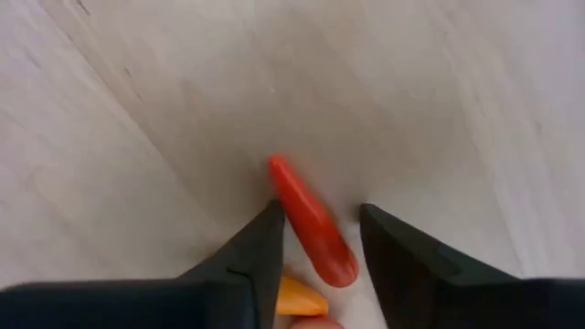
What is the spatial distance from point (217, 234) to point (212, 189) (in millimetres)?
19

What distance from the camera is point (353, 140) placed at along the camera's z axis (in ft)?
0.32

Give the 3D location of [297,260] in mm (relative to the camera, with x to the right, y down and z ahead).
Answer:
(2, 37, 117)

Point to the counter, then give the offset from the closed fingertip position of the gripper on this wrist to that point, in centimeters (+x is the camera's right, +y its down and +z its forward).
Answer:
[430, 109], offset (3.4, -3.7, -1.4)

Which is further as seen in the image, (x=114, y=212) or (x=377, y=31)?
(x=114, y=212)

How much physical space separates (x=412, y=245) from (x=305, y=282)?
0.196 feet

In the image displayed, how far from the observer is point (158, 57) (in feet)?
0.28

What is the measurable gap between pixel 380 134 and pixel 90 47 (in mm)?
91

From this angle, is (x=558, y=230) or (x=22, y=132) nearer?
(x=22, y=132)

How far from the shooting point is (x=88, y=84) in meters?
0.09

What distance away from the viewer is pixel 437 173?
0.10 m

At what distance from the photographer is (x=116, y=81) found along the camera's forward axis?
0.09m

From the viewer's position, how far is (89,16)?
0.08 m

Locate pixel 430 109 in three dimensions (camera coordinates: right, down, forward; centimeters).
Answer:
(4.4, -1.8, 9.5)

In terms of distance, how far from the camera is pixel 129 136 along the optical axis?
95 millimetres

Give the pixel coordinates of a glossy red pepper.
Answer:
(311,224)

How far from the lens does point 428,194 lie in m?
0.11

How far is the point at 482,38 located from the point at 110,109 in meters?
0.12
